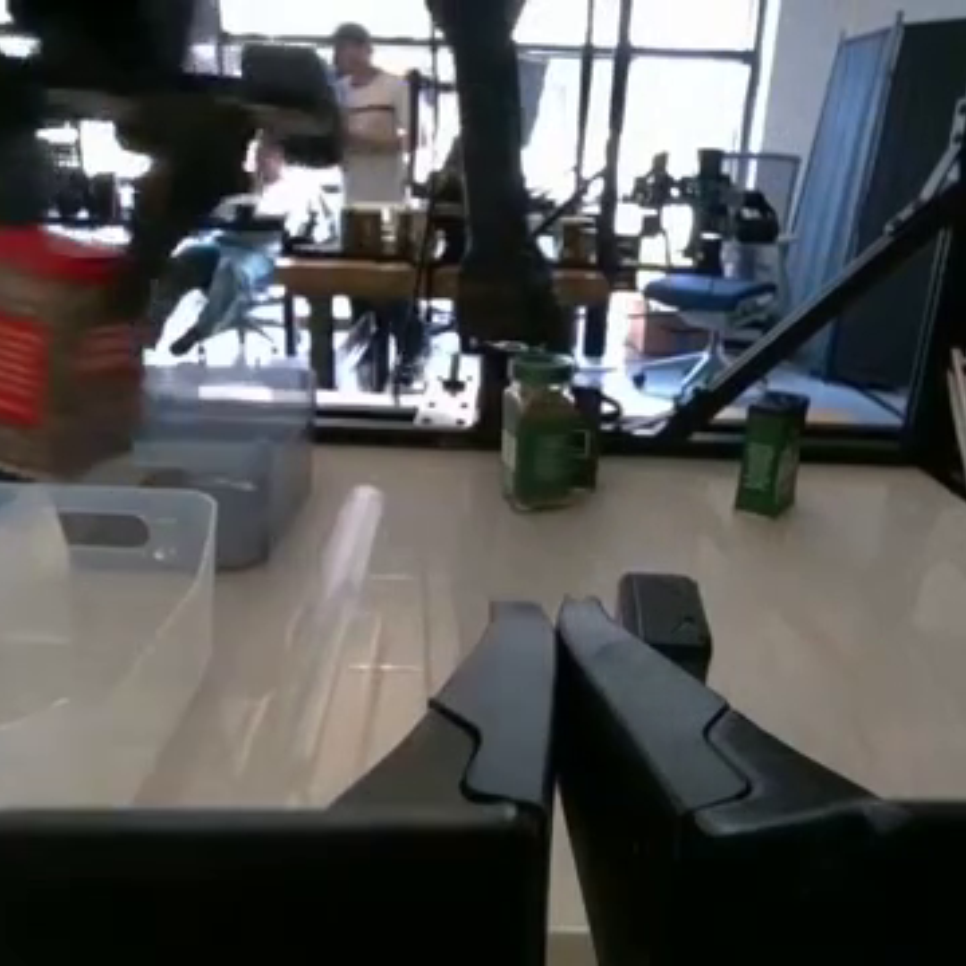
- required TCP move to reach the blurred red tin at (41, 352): 15.3 cm left, then 0.2 cm up, then 19.3 cm forward
